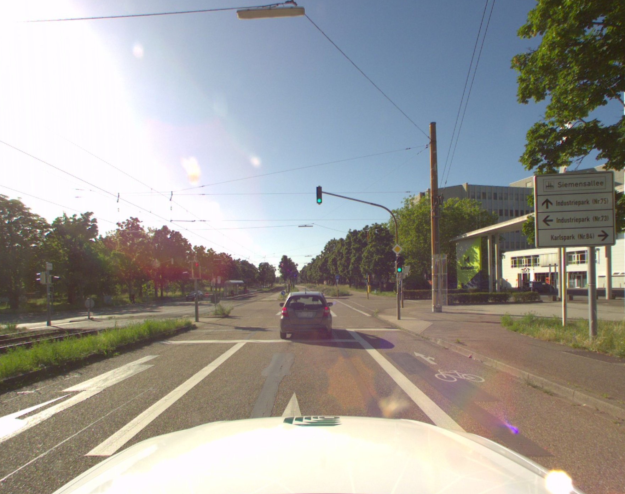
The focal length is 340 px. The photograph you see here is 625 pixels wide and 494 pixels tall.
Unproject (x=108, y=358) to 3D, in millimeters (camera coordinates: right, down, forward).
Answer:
(-4821, 2613, 7803)

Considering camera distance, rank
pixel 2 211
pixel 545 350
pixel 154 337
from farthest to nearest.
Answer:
pixel 2 211 > pixel 154 337 > pixel 545 350

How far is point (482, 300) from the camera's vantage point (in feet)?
98.1

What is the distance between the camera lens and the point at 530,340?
9.05 metres

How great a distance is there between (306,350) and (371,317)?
415 inches

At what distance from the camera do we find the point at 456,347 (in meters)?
8.51

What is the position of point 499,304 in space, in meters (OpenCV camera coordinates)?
(15.13, 4.67, 27.57)

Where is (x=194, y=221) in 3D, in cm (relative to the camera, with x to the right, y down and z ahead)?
(-689, -141, 2027)

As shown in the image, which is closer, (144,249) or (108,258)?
(108,258)

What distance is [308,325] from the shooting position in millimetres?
10061

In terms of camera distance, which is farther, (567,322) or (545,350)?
(567,322)

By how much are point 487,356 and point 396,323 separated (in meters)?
8.57

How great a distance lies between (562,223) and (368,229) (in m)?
58.4

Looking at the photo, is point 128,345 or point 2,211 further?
point 2,211

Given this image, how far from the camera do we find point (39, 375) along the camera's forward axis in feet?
19.7

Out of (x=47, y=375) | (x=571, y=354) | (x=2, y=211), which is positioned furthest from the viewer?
(x=2, y=211)

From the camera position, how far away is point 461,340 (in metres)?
9.31

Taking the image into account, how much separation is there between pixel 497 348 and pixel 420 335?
11.6 ft

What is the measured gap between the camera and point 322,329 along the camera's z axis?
1023 cm

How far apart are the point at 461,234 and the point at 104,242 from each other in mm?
48307

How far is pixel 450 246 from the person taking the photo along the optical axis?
183ft

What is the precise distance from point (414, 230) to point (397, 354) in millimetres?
48667

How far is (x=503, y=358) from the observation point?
6736 mm
